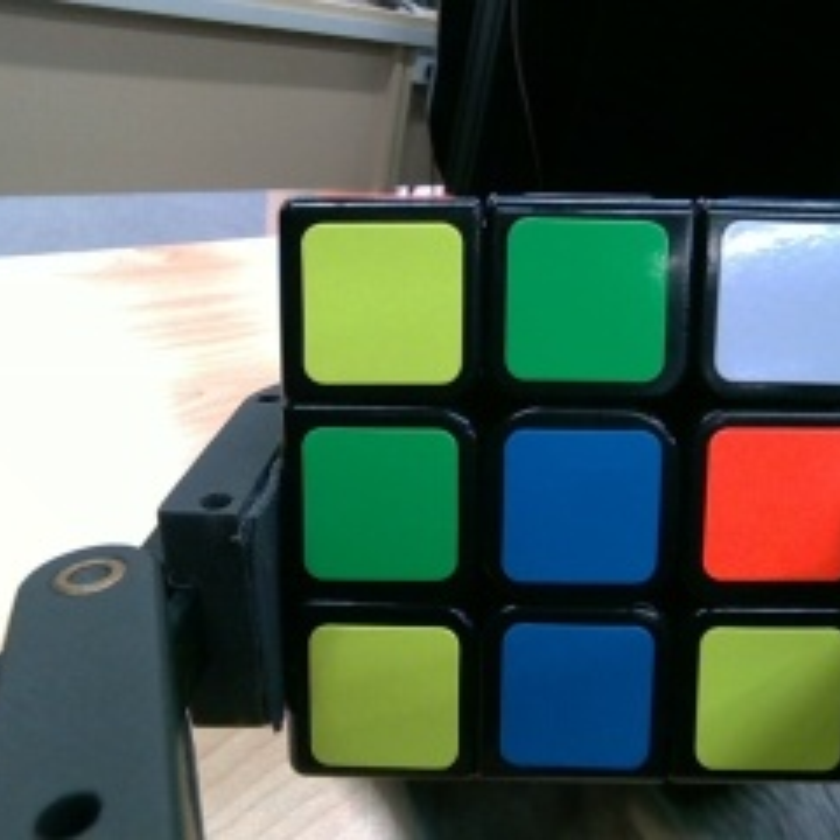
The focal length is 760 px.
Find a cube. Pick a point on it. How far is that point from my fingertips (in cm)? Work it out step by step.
Where the fingertips would meet: at (538, 432), depth ~ 11.2 cm
Cube: at (579, 491), depth ~ 8.3 cm
Ahead = object depth - fingertip depth = 8.3 - 11.2 = -2.9 cm
Right of the fingertips ~ 0.2 cm
Down from the fingertips ~ 0.6 cm
Distance = sqrt(ahead**2 + right**2 + down**2) = sqrt((-2.9)**2 + 0.2**2 + 0.6**2) = 3.0 cm
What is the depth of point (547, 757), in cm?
8.8
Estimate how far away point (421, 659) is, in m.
0.087
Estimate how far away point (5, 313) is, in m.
0.382
